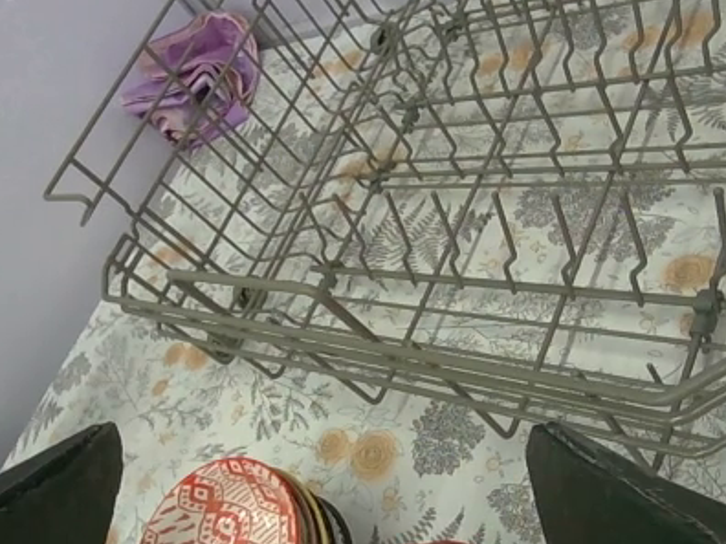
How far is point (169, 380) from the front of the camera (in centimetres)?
72.4

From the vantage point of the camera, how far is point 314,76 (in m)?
0.917

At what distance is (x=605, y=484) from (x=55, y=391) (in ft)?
2.794

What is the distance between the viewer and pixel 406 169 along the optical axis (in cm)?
70.8

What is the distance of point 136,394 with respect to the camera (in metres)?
0.742

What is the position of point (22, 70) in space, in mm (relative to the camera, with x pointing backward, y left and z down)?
(-877, 419, -248)

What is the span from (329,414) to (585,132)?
31.0 cm

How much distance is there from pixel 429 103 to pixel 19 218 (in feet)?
1.741

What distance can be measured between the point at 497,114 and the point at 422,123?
3.38 inches

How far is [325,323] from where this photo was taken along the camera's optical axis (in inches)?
25.41

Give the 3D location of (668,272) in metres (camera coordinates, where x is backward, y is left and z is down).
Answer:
(-0.487, -0.203, 0.000)

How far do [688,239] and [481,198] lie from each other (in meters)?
0.180

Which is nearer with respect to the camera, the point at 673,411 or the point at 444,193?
the point at 673,411

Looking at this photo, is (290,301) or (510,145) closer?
(510,145)

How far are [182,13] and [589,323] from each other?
2.617 ft

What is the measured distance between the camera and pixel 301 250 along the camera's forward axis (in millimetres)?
724

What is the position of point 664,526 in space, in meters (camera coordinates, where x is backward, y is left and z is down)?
(-0.080, -0.034, 0.029)

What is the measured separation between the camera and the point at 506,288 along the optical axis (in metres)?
0.540

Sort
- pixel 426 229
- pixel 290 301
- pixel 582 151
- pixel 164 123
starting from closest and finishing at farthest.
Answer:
pixel 582 151 < pixel 426 229 < pixel 290 301 < pixel 164 123

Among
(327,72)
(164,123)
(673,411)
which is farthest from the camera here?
(164,123)

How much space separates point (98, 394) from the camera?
2.563ft

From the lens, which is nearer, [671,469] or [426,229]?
[671,469]

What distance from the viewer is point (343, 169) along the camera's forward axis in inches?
30.02
